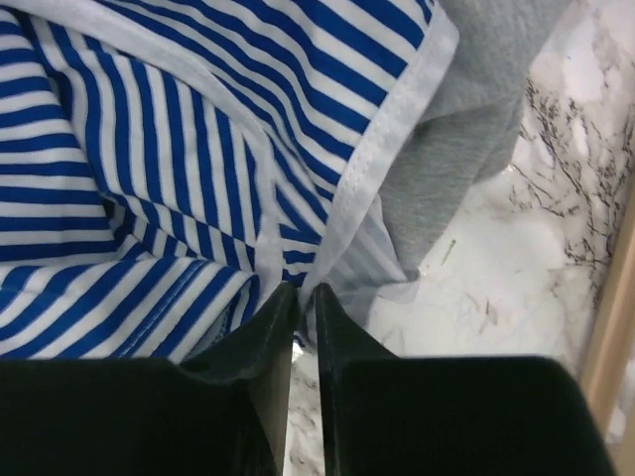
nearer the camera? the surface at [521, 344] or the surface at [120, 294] surface at [120, 294]
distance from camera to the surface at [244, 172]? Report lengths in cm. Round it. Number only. 15
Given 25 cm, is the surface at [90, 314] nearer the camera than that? yep
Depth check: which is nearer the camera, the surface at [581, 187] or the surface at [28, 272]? surface at [28, 272]
